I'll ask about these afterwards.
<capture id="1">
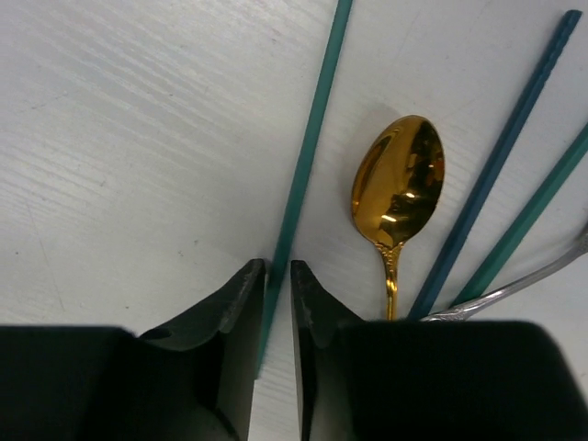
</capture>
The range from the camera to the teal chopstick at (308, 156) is 134 millimeters.
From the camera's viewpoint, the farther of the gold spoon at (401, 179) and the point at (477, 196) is the point at (477, 196).
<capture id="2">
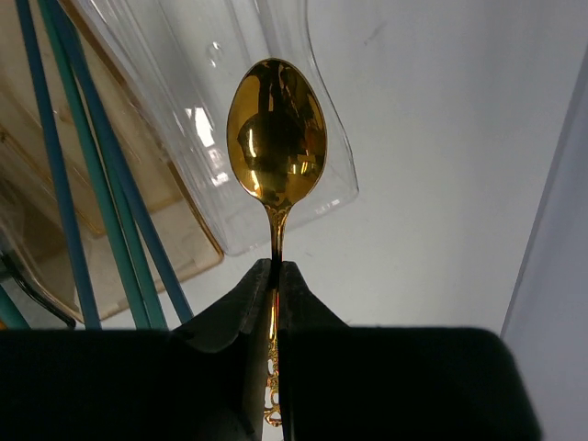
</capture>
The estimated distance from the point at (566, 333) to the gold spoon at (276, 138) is 581 millimeters.
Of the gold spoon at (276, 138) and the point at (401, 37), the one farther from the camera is the point at (401, 37).
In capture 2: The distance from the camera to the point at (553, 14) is 256 millimeters.
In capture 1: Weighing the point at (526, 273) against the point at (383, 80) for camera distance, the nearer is the point at (383, 80).
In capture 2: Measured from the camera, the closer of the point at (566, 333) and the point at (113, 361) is the point at (113, 361).
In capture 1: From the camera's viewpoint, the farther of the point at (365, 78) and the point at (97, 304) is the point at (97, 304).
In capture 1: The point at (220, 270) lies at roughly 149 millimeters from the camera.
